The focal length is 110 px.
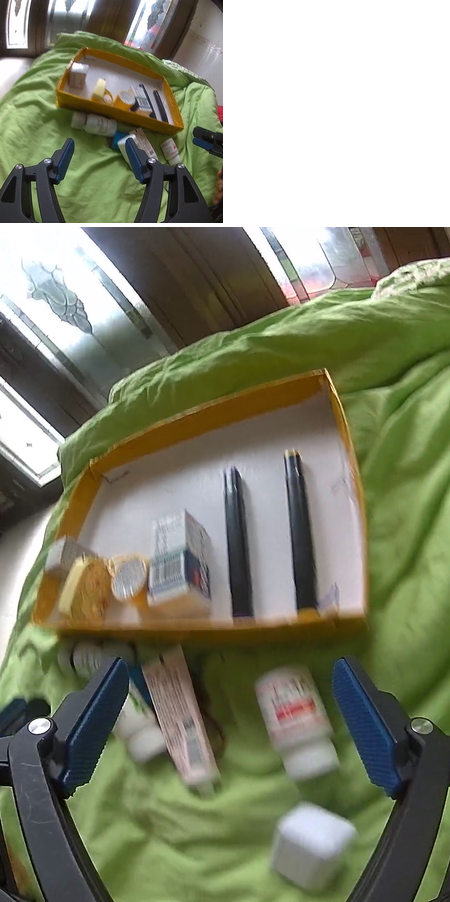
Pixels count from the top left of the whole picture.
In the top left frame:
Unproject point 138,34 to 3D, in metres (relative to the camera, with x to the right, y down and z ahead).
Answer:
(0.305, -0.774, 0.850)

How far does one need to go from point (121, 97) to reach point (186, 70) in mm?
509

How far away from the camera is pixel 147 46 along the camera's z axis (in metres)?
0.934

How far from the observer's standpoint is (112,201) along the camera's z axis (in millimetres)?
116

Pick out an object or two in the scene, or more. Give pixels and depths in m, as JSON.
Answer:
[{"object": "large white bottle", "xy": [94, 123], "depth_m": 0.171}, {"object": "yellow-walled cardboard tray", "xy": [169, 89], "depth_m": 0.326}, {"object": "pale yellow keychain case", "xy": [99, 89], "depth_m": 0.183}, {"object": "flat pink-white packet", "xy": [144, 142], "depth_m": 0.192}, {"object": "round yellow tin", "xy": [125, 100], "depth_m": 0.212}, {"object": "small red-labelled white bottle", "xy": [170, 151], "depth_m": 0.198}]

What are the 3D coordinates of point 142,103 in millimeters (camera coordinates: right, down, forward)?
(69, -17, 225)

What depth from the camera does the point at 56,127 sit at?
0.519ft

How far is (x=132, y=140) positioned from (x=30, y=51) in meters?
1.563

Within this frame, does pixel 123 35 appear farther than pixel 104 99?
Yes

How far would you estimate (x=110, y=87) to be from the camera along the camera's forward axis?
0.884 feet

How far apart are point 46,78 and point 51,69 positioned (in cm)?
4.0

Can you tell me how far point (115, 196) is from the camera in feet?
0.401

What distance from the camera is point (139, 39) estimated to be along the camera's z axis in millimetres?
889

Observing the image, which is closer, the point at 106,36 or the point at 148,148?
the point at 148,148

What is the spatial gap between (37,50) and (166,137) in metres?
1.509

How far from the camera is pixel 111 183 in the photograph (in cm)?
13.5

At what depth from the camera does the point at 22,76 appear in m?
0.179

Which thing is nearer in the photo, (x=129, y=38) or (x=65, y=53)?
(x=65, y=53)
